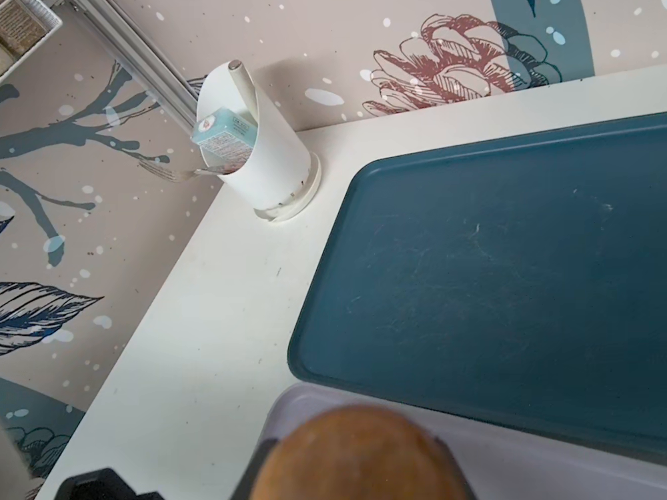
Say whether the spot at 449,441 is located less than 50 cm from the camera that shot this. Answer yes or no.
Yes
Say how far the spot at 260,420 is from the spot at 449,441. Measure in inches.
7.9 in
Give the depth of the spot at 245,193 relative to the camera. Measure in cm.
59.4 cm
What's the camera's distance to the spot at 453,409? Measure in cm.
36.2 cm
